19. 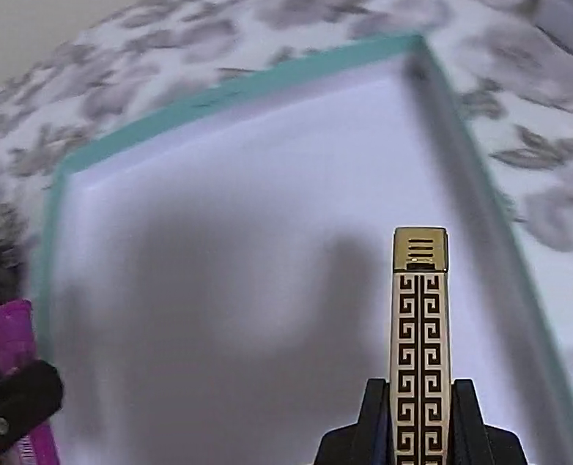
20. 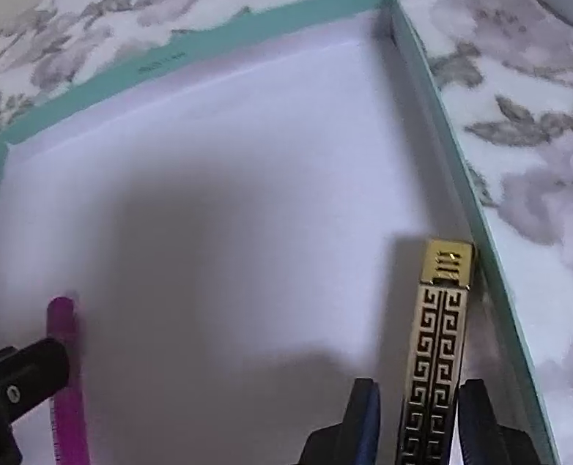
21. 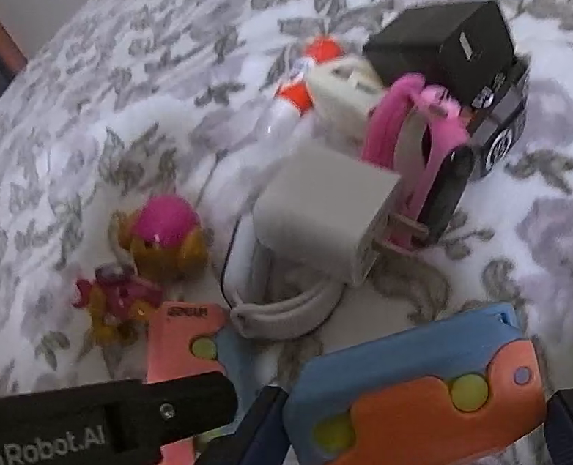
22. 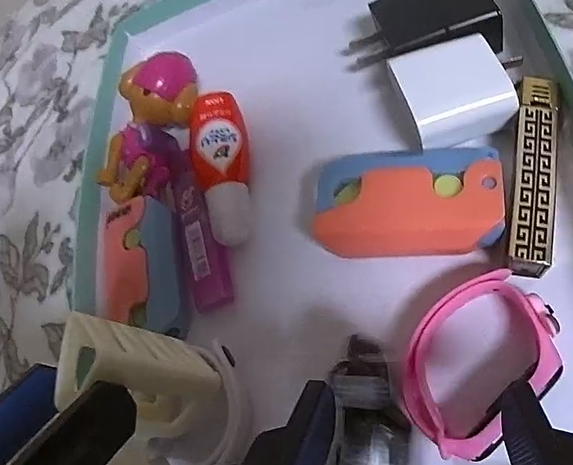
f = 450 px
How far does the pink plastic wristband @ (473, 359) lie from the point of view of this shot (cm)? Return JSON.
{"answer_cm": 15}

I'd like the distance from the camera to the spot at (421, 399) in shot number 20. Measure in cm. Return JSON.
{"answer_cm": 11}

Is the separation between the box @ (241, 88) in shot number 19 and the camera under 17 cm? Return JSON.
{"answer": false}

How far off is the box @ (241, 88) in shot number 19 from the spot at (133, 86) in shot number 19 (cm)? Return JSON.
{"answer_cm": 13}

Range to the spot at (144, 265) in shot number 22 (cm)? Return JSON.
{"answer_cm": 20}

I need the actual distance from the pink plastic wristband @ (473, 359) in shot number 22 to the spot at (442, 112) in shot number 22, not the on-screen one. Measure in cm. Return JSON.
{"answer_cm": 9}

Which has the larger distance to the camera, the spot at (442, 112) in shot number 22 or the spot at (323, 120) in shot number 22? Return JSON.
{"answer": "spot at (323, 120) in shot number 22"}

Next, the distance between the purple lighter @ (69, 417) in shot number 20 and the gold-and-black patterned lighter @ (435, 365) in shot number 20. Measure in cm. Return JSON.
{"answer_cm": 14}

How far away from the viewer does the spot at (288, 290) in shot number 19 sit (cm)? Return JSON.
{"answer_cm": 20}

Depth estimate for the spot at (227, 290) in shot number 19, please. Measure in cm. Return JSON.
{"answer_cm": 21}

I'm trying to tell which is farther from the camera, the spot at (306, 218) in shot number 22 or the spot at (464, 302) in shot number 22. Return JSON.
{"answer": "spot at (306, 218) in shot number 22"}

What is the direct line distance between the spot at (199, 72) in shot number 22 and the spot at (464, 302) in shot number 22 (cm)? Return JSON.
{"answer_cm": 20}

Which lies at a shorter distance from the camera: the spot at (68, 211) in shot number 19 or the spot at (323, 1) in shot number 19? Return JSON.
{"answer": "spot at (68, 211) in shot number 19"}

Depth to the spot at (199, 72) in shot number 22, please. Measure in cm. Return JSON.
{"answer_cm": 25}

